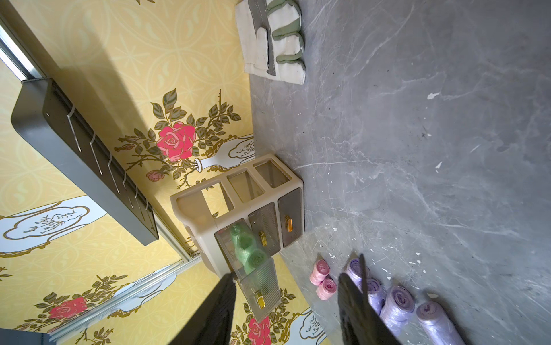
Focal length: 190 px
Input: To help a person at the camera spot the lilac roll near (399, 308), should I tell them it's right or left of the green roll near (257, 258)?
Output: right
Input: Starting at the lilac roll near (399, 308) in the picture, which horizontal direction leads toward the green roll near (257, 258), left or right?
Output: left
